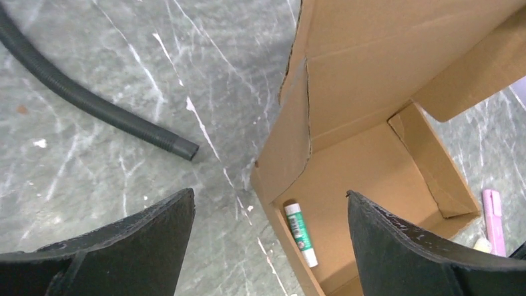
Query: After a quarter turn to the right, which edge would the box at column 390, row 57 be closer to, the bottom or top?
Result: bottom
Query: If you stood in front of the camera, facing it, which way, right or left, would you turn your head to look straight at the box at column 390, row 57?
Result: left
